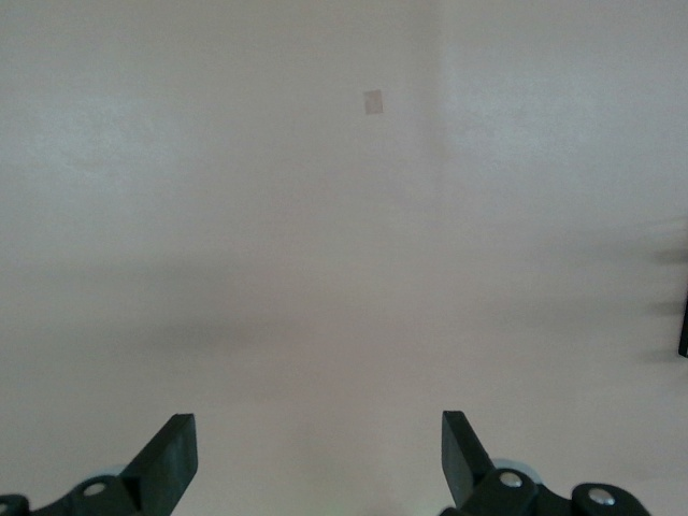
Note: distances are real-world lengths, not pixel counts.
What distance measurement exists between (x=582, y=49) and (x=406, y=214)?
312mm

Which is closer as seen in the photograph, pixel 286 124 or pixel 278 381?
pixel 286 124

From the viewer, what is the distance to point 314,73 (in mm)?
540

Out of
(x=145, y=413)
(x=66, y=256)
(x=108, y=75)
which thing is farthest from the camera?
(x=145, y=413)

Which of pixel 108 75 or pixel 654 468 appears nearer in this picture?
pixel 108 75

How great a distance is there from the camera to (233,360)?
61.0cm

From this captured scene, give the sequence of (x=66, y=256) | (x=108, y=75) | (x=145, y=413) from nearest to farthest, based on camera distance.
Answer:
(x=108, y=75) < (x=66, y=256) < (x=145, y=413)

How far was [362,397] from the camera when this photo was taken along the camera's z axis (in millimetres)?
625

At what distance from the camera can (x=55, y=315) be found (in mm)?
592

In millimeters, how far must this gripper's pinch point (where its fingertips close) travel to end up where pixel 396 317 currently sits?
447

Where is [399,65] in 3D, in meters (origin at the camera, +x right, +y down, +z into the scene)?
(0.068, -0.257, 0.540)

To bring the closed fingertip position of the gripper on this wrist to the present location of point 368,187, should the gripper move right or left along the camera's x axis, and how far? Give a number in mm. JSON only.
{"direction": "right", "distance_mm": 39}

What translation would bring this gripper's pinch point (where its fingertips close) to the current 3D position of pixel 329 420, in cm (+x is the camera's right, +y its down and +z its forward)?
(-1.7, 17.8, 46.7)

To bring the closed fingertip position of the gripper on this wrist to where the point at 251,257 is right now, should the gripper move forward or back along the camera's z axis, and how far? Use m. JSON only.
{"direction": "forward", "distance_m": 0.418}

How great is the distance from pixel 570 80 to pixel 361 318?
428 mm

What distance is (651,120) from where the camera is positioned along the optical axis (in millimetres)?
560

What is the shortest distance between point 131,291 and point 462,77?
1.773 feet

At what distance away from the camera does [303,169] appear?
0.562m

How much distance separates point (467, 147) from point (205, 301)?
42.1cm

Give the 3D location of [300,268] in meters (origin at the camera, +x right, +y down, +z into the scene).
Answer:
(-0.066, 0.008, 0.587)

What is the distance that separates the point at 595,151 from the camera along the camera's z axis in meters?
0.566

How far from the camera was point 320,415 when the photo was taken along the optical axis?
24.77 inches

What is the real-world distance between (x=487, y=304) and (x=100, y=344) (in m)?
0.565

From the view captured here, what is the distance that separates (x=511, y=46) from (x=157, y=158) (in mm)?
489

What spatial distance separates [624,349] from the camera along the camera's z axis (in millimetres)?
620

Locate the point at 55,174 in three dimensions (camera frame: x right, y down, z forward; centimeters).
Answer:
(-39.3, -11.9, 55.6)

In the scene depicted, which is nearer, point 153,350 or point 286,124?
point 286,124
